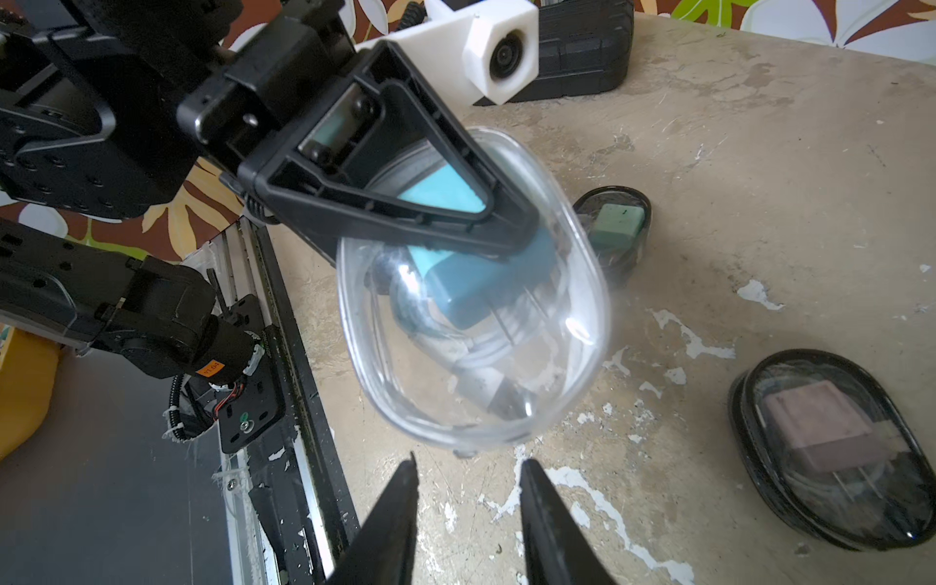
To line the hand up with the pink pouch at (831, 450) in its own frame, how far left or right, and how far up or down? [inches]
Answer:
8.5 inches right; 3.1 inches down.
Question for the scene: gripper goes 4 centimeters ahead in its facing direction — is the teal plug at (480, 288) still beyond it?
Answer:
No.
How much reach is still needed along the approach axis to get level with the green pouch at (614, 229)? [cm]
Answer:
About 24.5 centimeters.
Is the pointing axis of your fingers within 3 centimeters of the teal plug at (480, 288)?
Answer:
No.
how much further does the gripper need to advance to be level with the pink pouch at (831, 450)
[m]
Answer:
About 0.074 meters.
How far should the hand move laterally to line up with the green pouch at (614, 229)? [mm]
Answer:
139 millimeters right.
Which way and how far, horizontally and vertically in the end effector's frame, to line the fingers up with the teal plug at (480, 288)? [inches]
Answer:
0.1 inches right; 1.8 inches up.
